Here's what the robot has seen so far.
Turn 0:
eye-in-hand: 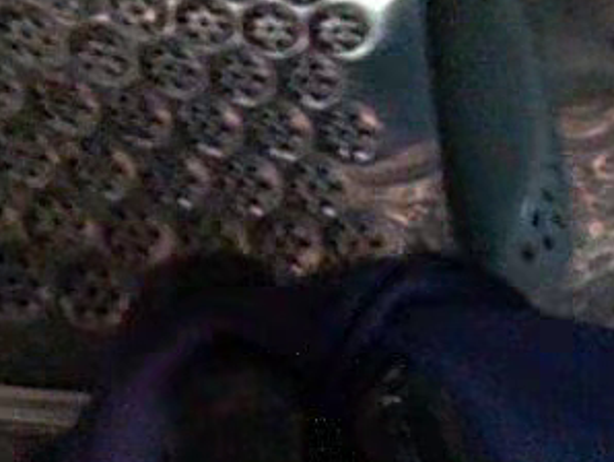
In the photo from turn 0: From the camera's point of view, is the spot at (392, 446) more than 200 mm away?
No
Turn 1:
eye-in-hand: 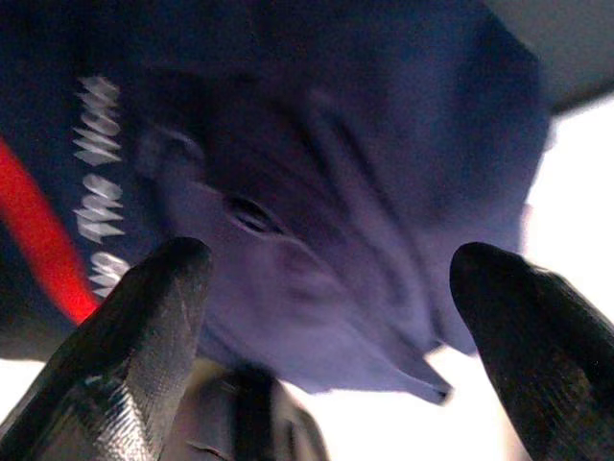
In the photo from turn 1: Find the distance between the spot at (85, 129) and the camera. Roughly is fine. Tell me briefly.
The camera is 157 mm from the spot at (85, 129).
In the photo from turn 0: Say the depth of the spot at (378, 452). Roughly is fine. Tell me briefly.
Somewhere near 74 mm.
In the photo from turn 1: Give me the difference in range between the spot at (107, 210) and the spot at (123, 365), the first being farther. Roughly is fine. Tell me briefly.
My estimate is 111 mm.
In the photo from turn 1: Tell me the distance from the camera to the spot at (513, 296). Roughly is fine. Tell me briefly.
75 mm, roughly.
